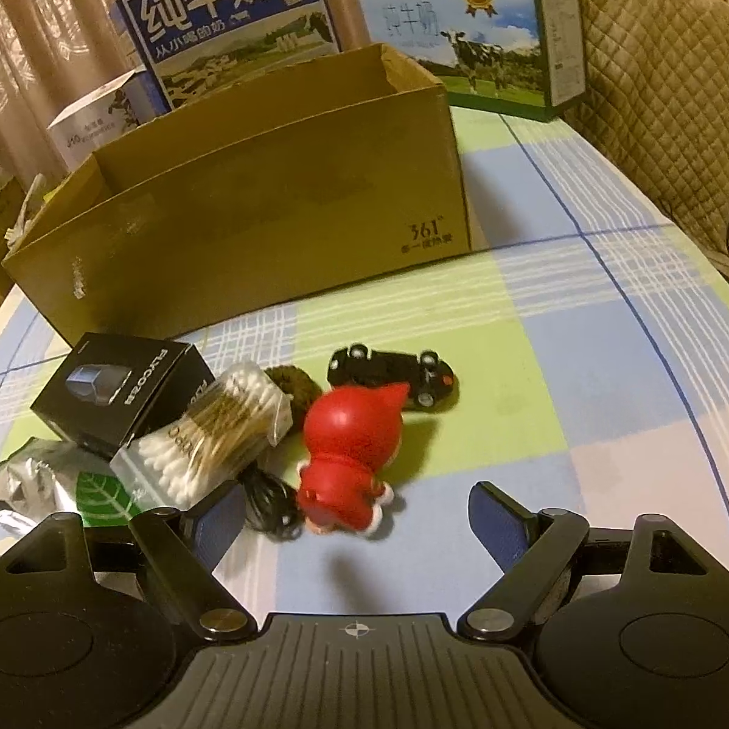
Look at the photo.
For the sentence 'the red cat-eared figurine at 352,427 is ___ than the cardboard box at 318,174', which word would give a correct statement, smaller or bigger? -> smaller
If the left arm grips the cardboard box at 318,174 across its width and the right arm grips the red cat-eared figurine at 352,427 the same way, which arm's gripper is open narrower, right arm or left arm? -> right arm
